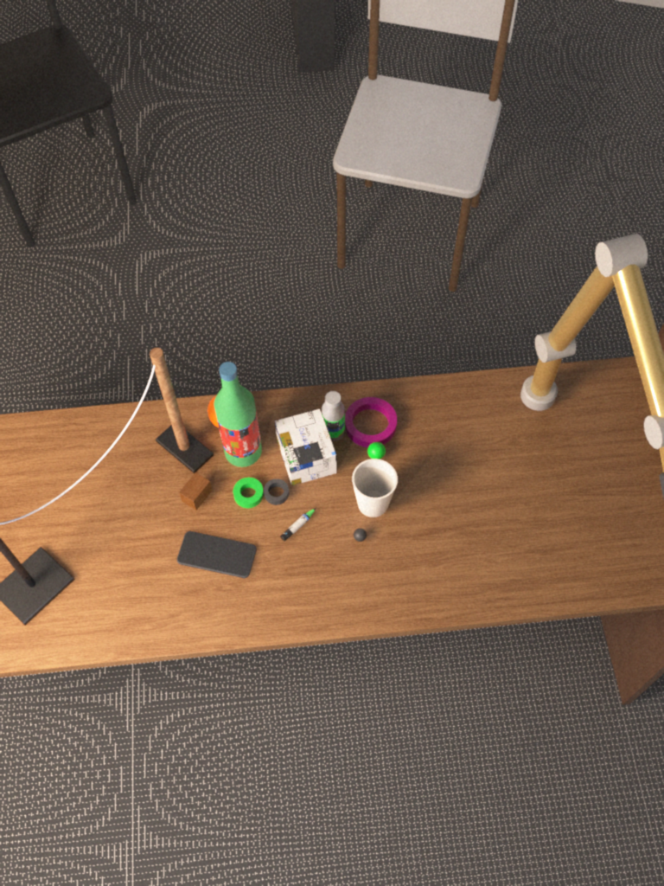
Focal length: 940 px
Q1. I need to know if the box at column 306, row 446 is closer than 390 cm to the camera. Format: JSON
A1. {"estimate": true}

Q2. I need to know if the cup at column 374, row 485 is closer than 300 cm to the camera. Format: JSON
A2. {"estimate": true}

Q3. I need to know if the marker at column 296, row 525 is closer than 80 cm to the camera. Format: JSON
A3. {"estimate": false}

